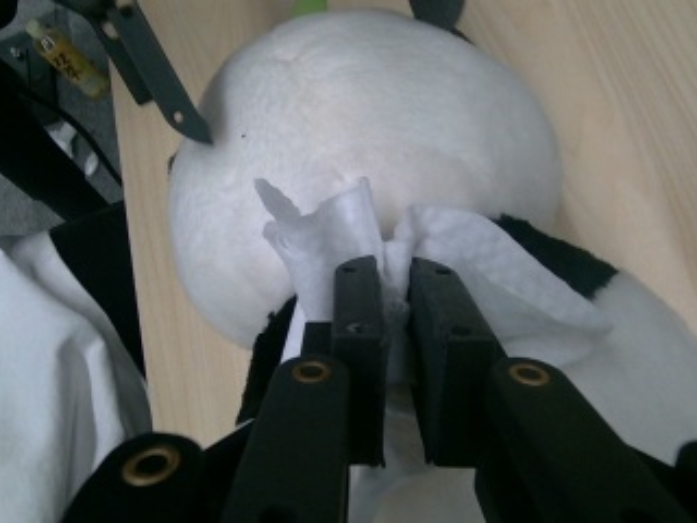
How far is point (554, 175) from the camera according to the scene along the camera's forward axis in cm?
15.3

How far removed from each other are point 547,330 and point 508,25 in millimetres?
217

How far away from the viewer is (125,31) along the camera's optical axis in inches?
4.76

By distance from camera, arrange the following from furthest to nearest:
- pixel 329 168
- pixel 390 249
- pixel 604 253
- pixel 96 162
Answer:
1. pixel 96 162
2. pixel 604 253
3. pixel 329 168
4. pixel 390 249

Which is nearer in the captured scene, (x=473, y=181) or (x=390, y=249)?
(x=390, y=249)

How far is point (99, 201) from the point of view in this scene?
1.770 feet

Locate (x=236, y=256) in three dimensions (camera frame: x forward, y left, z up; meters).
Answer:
(0.128, 0.030, 0.002)

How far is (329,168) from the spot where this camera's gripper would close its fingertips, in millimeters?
34

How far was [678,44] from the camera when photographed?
0.24 m

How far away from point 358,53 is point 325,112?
0.02 m

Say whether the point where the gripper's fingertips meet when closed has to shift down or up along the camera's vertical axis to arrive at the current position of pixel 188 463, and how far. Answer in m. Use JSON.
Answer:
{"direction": "down", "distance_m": 0.017}

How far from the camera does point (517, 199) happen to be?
0.427ft

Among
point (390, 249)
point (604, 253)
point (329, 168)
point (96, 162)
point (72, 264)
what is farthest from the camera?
point (96, 162)

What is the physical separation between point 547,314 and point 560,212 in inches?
5.69

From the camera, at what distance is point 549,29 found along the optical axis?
0.25 meters

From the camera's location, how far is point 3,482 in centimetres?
26.0

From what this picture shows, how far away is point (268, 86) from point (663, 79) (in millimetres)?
205

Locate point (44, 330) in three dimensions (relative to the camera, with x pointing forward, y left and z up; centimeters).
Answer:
(29.8, 19.3, -4.4)

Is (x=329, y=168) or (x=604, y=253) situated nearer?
(x=329, y=168)

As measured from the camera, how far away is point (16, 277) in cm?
31.6

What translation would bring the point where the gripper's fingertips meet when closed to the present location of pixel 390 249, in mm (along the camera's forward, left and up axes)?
(-13, -1, 9)

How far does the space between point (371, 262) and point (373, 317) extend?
0.065ft

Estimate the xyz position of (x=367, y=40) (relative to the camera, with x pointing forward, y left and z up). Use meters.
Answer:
(0.141, -0.006, 0.066)

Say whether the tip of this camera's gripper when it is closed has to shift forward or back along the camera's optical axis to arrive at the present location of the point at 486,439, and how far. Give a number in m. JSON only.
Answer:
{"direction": "back", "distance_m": 0.043}

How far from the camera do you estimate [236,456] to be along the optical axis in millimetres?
62

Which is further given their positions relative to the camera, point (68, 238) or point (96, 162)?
point (96, 162)

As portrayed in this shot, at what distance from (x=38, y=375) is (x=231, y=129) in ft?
0.79
